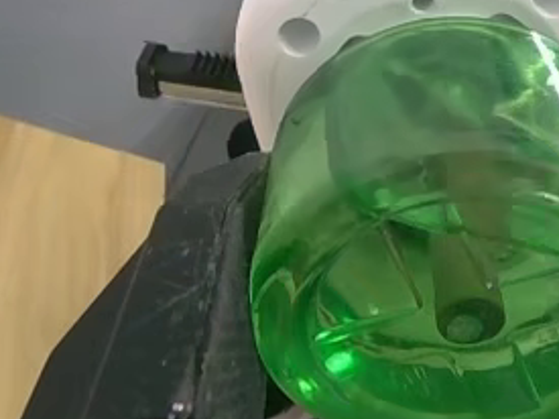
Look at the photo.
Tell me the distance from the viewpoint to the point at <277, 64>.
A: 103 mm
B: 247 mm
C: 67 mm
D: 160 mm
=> A
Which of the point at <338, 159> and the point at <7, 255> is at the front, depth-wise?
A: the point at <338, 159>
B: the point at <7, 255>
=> A
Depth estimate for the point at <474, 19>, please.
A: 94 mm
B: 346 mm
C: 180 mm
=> A
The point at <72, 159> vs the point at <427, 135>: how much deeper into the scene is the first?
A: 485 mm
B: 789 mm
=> A
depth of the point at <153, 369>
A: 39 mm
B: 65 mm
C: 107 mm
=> B
